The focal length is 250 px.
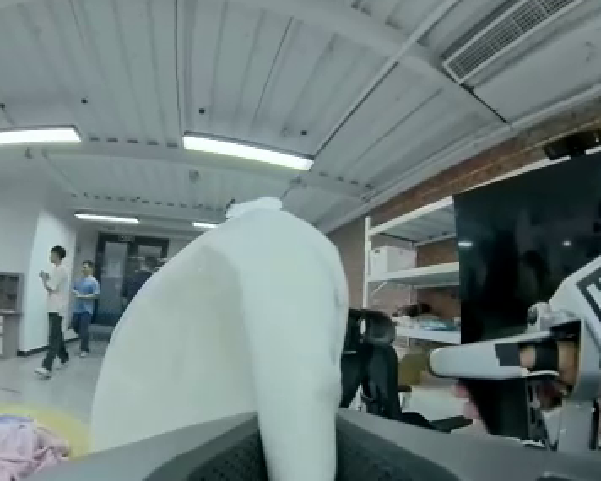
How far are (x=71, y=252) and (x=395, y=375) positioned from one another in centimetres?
534.1

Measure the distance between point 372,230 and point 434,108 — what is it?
1.184 metres

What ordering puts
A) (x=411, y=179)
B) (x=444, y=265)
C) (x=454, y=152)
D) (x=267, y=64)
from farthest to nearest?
(x=411, y=179) > (x=454, y=152) > (x=267, y=64) > (x=444, y=265)

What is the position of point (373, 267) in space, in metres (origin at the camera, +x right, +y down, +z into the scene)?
(0.603, 0.211, 2.044)

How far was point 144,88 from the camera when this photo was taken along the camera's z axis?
184.2 centimetres

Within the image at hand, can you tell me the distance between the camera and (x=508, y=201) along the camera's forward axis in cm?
84.8

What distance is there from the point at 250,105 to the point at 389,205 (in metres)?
1.865

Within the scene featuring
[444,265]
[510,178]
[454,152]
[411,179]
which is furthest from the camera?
[411,179]

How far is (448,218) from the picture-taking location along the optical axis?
1.749 m

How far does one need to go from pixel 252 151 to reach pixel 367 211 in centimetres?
183.7

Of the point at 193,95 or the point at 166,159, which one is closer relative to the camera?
the point at 193,95

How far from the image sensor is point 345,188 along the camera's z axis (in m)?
3.402

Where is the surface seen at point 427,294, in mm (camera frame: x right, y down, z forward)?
(1183, 467, 2179)

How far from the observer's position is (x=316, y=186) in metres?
3.249

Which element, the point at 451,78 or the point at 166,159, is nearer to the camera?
the point at 451,78

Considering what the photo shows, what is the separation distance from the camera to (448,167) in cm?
224.3

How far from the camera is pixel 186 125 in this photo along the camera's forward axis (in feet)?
7.737

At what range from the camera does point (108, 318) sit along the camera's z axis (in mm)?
4171

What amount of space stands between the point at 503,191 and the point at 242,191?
3.422 m

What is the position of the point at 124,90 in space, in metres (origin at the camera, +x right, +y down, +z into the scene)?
(-1.456, -1.341, 1.811)

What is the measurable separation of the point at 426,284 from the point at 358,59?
74.34 inches

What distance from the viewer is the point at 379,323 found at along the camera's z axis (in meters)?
1.120

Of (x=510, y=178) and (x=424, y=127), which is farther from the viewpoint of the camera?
(x=424, y=127)
